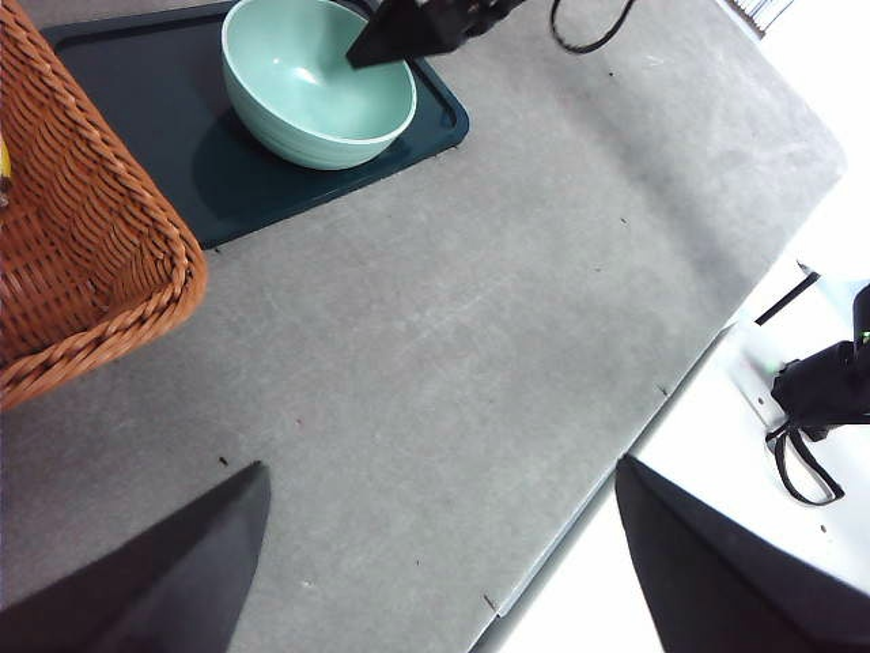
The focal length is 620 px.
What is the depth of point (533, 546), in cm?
36.4
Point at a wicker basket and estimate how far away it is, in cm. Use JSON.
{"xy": [103, 265], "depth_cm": 30.1}
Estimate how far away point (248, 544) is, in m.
0.11
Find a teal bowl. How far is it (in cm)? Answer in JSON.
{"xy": [324, 114], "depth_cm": 43.1}
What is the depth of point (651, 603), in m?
0.11
